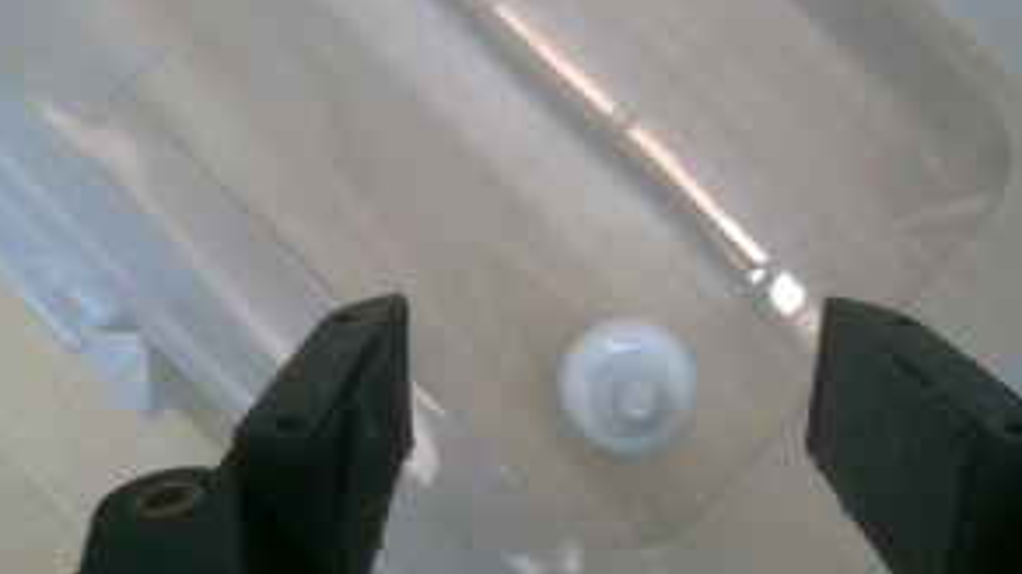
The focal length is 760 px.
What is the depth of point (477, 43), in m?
0.226
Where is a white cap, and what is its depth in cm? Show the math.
Pixel: (628, 379)
Opposite edges: (561, 386), (691, 386)
Size in pixels = 691 - 561 = 130 px
Real size ≈ 3.8 cm
Depth = focal length * real size / size in pixels = 760 * 3.8 / 130 = 22.2 cm
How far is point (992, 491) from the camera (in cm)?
7.0
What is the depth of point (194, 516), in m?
0.065
